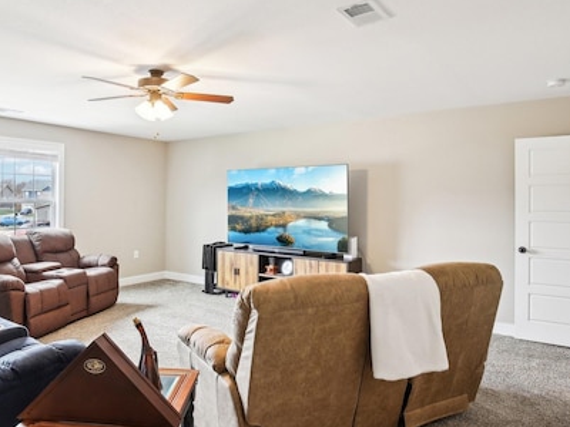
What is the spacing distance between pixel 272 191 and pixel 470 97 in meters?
2.65

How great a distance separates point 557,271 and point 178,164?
536 cm

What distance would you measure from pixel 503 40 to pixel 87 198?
548 cm

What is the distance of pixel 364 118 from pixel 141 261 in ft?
13.6

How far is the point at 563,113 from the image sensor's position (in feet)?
15.7

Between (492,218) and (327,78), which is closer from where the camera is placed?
(327,78)

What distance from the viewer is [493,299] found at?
111 inches

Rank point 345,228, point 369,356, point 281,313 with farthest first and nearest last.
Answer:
point 345,228 > point 369,356 > point 281,313

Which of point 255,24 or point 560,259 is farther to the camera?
point 560,259

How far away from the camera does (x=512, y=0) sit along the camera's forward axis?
2.42 m

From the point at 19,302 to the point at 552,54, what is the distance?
4.86 m

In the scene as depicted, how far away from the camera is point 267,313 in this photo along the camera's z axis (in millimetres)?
1954

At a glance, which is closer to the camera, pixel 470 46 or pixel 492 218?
pixel 470 46

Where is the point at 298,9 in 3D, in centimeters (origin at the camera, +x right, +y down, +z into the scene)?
(7, -111, 239)

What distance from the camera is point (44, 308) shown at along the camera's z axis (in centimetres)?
425

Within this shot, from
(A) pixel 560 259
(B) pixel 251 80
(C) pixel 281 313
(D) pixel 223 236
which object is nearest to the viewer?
(C) pixel 281 313

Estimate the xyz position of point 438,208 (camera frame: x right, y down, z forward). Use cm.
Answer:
(171, -7, 537)

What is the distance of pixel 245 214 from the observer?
252 inches

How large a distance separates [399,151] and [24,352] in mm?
4568

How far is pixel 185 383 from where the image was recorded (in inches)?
78.8

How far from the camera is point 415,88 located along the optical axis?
4267 millimetres

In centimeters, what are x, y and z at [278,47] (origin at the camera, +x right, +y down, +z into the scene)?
(-5, -113, 298)

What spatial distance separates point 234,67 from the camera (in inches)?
134
